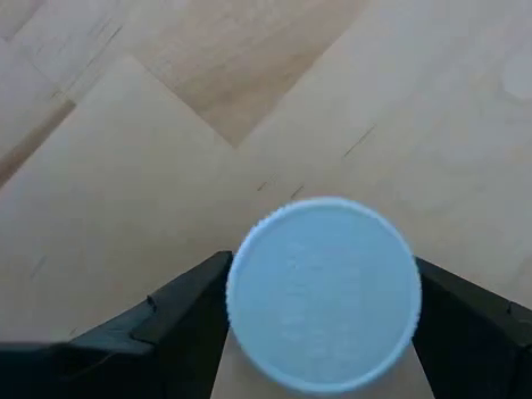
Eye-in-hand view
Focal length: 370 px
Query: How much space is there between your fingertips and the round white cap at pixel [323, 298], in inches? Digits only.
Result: 1.4
